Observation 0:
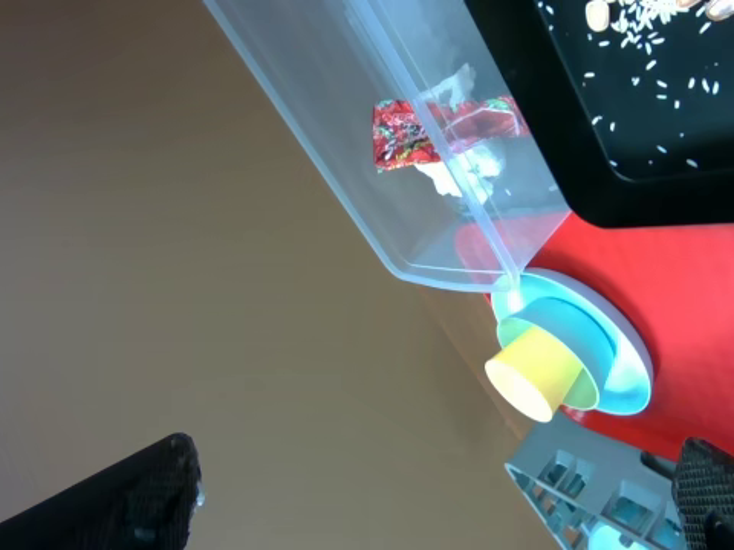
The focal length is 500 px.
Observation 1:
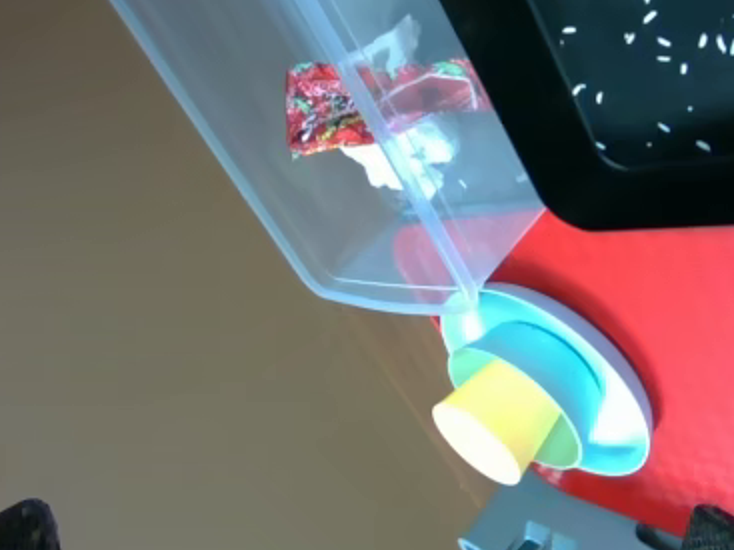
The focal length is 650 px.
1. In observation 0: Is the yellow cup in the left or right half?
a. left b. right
b
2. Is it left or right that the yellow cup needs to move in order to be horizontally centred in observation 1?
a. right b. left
b
